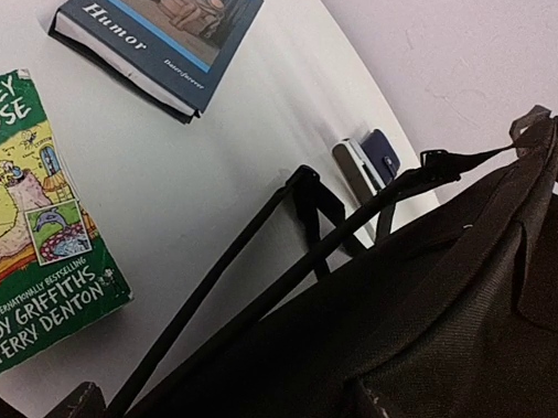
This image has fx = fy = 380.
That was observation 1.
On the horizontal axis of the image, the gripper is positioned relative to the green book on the right.
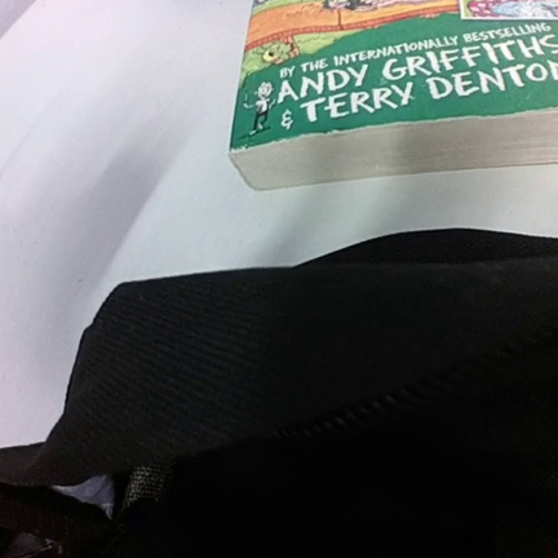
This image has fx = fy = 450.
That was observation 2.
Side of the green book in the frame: right.
